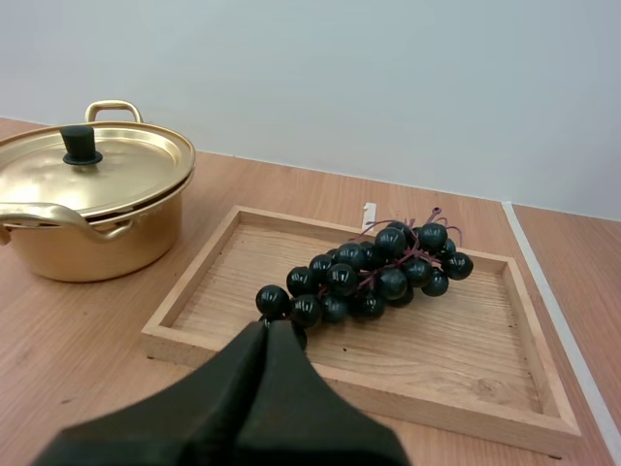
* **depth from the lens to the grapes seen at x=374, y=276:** 26 cm
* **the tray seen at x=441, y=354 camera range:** 26 cm
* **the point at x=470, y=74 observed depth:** 39 cm
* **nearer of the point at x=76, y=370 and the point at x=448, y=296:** The point at x=76, y=370
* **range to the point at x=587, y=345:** 29 cm
